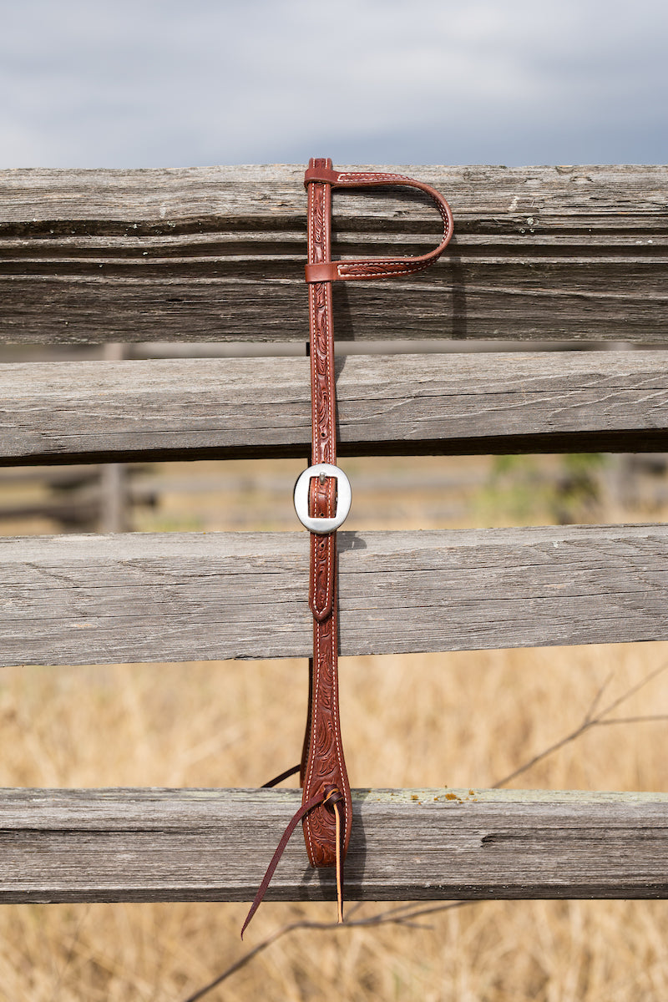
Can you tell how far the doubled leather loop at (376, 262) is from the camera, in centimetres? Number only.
82.2
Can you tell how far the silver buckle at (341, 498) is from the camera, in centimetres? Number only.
79.2
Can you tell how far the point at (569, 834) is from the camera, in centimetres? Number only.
86.6
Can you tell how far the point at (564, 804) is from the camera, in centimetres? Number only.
86.9
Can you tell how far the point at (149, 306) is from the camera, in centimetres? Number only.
86.0
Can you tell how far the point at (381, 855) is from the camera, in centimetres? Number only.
85.4
